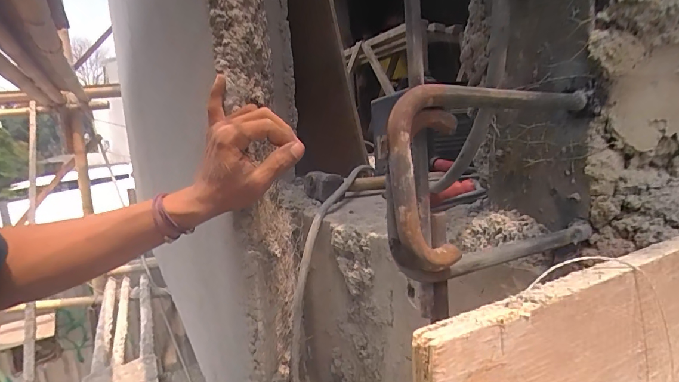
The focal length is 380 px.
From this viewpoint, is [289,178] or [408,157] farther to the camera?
[289,178]

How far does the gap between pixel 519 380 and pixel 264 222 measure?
395 mm

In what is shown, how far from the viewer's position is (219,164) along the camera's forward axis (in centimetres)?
37.3

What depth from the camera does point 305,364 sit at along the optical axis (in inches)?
25.23

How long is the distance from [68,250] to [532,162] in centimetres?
41.7

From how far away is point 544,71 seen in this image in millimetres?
259

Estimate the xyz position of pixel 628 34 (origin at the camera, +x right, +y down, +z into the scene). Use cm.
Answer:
(17.8, -9.7, 23.6)

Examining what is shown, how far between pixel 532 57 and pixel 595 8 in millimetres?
43

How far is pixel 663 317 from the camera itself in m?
0.18

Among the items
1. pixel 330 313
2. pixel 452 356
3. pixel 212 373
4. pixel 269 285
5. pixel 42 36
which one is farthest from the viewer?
pixel 42 36

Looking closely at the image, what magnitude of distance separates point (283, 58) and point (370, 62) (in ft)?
7.08

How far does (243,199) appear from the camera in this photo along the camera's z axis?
1.236ft

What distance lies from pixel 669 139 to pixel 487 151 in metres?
0.11

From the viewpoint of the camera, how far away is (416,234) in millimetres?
161

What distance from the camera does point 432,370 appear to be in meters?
0.11

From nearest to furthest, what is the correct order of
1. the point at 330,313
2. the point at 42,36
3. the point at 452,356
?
the point at 452,356 < the point at 330,313 < the point at 42,36

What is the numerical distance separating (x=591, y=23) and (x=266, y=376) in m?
0.49

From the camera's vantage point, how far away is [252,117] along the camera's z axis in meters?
0.39

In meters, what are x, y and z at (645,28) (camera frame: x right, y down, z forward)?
(0.186, -0.099, 0.233)

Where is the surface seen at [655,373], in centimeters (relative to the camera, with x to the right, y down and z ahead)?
(14.5, 8.4, 17.5)

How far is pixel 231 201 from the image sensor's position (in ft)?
1.25

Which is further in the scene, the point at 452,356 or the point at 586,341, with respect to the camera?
the point at 586,341

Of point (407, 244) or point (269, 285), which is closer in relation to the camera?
point (407, 244)
